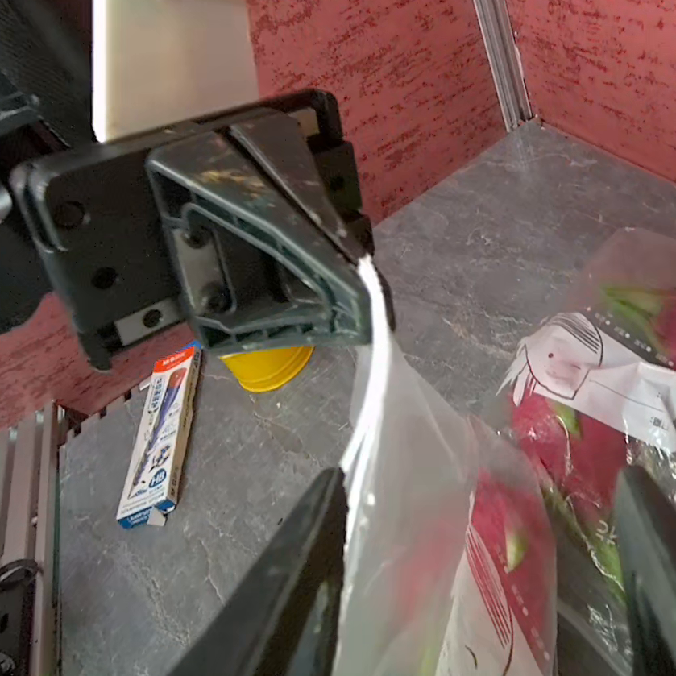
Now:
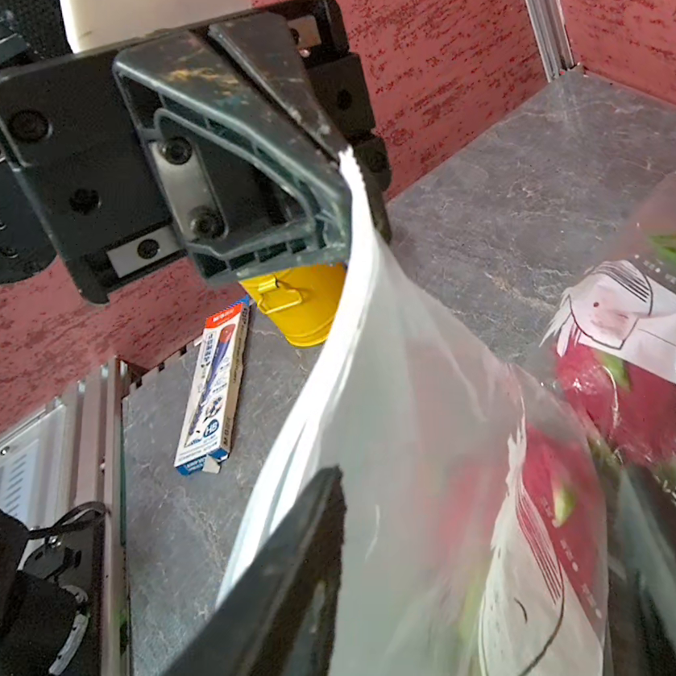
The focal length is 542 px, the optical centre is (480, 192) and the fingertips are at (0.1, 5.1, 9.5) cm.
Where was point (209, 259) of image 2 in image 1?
[215, 331]
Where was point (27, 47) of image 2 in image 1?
[37, 120]
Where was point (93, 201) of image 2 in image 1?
[111, 278]
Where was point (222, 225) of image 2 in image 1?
[230, 301]
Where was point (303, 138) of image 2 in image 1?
[325, 241]
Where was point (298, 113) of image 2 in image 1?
[318, 216]
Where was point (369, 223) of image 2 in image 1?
[384, 322]
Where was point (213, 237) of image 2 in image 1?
[221, 312]
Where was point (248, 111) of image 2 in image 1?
[275, 214]
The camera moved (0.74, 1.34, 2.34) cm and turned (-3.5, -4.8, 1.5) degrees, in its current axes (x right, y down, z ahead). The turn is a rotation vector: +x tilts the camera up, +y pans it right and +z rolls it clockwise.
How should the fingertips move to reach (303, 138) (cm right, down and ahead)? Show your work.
In image 1: (325, 241)
Lens distortion: small, but non-square pixels can throw off triangulation
Estimated depth ~ 11.8 cm
Right of the camera = (x - centre x) * depth / focal length = (303 - 480) * 11.8 / 542 = -3.9 cm
Down from the camera = (y - centre y) * depth / focal length = (138 - 192) * 11.8 / 542 = -1.2 cm
From the fingertips = (right, down, depth) - fingertips = (-3.9, -1.2, 11.8) - (0.1, 5.1, 9.5) = (-4.0, -6.3, 2.3) cm
Between the fingers? no
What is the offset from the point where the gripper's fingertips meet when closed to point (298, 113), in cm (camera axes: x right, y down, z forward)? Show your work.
In image 1: (318, 216)
Lens distortion: small, but non-square pixels can throw off triangulation
Estimated depth ~ 12.4 cm
Right of the camera = (x - centre x) * depth / focal length = (298 - 480) * 12.4 / 542 = -4.2 cm
Down from the camera = (y - centre y) * depth / focal length = (113 - 192) * 12.4 / 542 = -1.8 cm
From the fingertips = (right, down, depth) - fingertips = (-4.2, -1.8, 12.4) - (0.1, 5.1, 9.5) = (-4.3, -6.9, 2.9) cm
Between the fingers? no
